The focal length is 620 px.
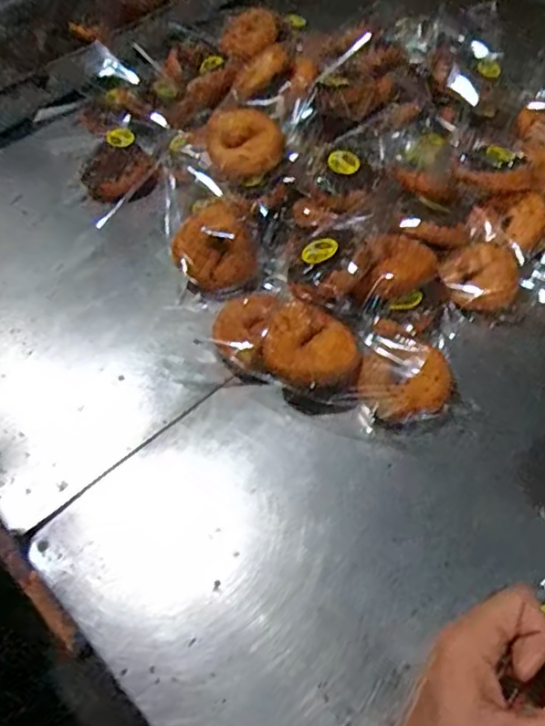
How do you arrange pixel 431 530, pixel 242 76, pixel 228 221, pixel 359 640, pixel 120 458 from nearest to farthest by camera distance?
pixel 359 640
pixel 431 530
pixel 120 458
pixel 228 221
pixel 242 76

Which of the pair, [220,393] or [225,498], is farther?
[220,393]

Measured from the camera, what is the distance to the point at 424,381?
625 millimetres

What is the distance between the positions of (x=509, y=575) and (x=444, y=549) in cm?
6.5

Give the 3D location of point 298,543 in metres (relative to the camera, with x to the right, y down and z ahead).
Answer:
(0.024, 0.164, 0.566)

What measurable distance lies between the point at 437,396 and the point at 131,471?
318 millimetres

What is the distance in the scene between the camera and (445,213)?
2.351ft

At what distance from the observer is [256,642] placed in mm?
526

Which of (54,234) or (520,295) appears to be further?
(54,234)

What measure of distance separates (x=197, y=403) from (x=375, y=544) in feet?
0.771

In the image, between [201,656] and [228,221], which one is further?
[228,221]

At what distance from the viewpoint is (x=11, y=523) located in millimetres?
609

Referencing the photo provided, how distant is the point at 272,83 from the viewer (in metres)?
0.847

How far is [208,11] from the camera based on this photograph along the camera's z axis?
1.040m

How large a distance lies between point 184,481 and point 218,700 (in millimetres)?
195

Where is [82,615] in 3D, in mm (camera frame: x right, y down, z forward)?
(-165, 221, 556)

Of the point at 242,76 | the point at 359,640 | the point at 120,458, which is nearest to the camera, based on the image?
the point at 359,640

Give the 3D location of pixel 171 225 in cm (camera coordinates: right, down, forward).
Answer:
(-12.5, -17.0, 77.0)

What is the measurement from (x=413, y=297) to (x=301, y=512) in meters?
0.265

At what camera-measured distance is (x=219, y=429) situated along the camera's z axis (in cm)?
64.4

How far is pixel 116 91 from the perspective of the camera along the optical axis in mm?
966

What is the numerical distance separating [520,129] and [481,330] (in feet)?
1.258

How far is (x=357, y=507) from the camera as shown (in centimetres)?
57.7
